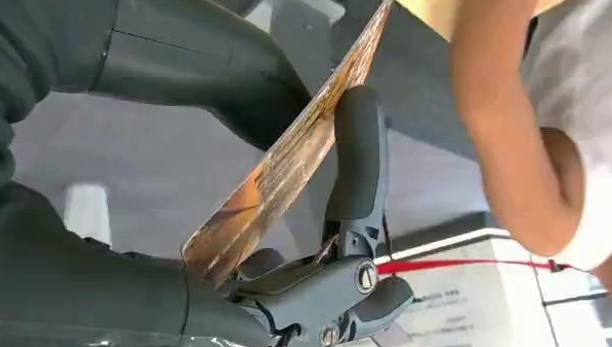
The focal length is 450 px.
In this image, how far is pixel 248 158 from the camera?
8.358ft

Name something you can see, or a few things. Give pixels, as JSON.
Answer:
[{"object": "card", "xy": [292, 150]}]

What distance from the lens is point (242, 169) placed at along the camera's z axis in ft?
8.70

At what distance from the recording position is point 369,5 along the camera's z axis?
1.57 metres

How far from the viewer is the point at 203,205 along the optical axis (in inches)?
119.52

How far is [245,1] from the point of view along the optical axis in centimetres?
148.4
